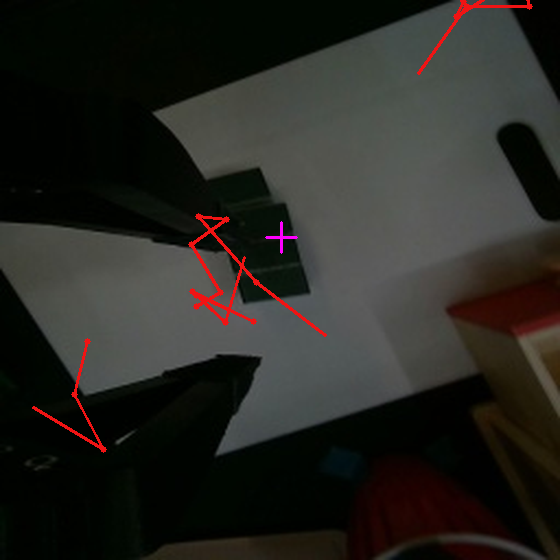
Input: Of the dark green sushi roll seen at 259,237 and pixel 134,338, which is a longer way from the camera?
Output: Pixel 134,338
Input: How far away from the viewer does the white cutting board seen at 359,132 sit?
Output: 10.7 inches
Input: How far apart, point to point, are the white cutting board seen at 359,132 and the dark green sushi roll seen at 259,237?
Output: 4.4 inches
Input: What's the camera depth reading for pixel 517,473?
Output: 11.0 inches
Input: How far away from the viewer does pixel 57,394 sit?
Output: 11.8 inches
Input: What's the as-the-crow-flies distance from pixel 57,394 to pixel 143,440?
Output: 10.2 inches
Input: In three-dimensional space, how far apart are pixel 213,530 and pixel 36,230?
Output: 11.5 inches
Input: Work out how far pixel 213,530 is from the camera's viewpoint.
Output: 12.1 inches
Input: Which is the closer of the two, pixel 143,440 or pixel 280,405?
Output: Pixel 143,440
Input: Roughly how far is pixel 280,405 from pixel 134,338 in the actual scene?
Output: 4.4 inches
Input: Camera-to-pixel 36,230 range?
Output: 11.3 inches
